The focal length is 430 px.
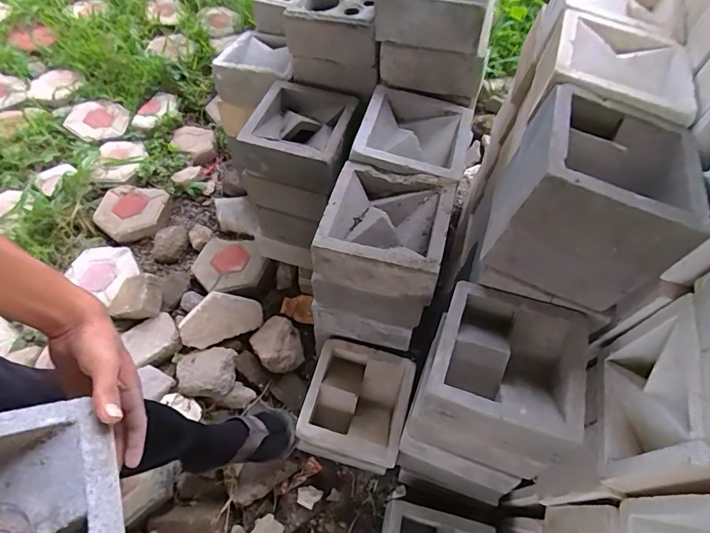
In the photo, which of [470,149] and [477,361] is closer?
[477,361]

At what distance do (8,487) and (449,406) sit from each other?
46.9 cm

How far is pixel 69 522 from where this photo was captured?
323 millimetres

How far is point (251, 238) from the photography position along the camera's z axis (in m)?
1.22

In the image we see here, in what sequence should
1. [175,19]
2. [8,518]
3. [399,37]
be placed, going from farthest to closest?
[175,19] > [399,37] > [8,518]

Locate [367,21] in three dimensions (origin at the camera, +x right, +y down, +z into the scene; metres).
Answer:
(0.025, -0.468, 0.822)

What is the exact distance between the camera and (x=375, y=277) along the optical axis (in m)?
0.69

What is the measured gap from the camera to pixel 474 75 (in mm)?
827

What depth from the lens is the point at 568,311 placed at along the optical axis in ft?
2.13

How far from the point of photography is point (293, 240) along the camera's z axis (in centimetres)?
108.1

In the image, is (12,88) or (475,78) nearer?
(475,78)

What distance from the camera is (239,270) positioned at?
1172 mm

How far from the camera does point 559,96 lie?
0.59m

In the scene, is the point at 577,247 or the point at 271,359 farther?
the point at 271,359

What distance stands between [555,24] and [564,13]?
0.217 ft

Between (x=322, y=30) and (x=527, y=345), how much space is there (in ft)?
2.36

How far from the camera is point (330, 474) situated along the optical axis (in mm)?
962

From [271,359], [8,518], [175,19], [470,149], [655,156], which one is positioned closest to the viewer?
[8,518]

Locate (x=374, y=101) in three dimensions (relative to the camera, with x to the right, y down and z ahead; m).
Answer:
(0.036, -0.308, 0.804)

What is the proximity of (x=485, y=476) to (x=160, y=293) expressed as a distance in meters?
0.86

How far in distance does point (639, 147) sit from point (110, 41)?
1.68 m

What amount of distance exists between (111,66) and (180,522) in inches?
58.79

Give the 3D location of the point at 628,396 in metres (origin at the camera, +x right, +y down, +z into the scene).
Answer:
(0.377, 0.179, 0.596)
